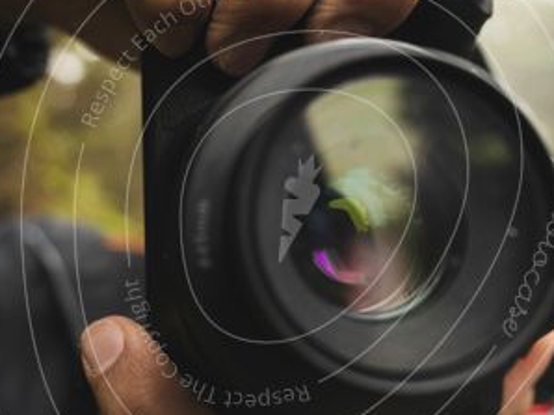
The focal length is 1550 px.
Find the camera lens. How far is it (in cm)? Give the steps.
Position in the image: (365, 200)
Edges: (357, 79), (372, 315)
Size in pixels = √((372 - 357)² + (315 - 79)²) = 236 px
True size ≈ 5.2 cm
Distance from the camera = focal length · true size / size in pixels = 1550 · 5.2 / 236 = 34.2 cm
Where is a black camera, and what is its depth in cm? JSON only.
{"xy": [356, 235], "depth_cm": 34.6}
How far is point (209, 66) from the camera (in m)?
0.346
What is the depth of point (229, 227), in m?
0.315
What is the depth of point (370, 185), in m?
0.349
